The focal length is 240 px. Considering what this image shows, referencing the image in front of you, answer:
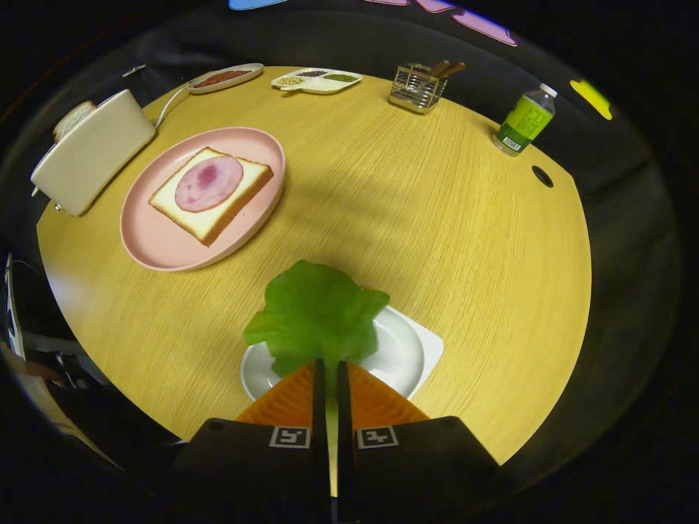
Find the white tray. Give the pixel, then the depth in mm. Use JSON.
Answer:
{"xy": [416, 349], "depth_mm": 187}

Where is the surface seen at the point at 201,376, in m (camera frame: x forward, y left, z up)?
(0.170, 0.140, -0.125)

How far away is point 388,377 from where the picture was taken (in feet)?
0.604

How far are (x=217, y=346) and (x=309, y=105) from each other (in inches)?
16.37

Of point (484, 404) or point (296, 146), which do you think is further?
point (296, 146)

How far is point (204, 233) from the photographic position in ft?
0.618

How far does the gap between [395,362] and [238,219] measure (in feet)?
0.690

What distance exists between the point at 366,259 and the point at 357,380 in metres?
0.133

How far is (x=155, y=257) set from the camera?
7.43 inches

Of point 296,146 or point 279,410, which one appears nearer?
point 279,410

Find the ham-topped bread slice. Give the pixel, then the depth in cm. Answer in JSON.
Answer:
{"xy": [212, 193], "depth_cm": 19.7}

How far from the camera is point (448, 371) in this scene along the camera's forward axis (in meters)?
0.191

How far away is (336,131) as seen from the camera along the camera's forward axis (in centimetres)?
28.6

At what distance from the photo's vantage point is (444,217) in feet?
0.806

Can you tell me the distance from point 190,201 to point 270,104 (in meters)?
0.275

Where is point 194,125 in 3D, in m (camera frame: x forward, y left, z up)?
(0.288, 0.267, 0.285)

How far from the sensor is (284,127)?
0.931 ft

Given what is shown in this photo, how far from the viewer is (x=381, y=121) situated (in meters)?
0.303

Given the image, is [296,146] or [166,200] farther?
[296,146]

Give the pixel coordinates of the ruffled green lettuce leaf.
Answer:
[315, 314]
